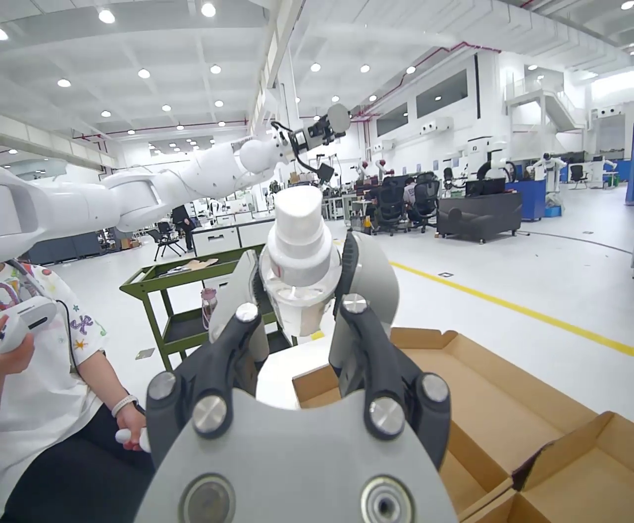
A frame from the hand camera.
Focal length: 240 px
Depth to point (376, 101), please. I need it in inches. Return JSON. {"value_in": 263.5}
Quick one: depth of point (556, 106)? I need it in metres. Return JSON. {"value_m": 4.330}
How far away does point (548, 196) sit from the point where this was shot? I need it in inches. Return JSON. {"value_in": 144.7}
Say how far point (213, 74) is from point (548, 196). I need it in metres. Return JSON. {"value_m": 6.959}
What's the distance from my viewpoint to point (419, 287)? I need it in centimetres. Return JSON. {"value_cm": 217.8}
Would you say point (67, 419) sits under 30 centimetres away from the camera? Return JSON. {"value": false}
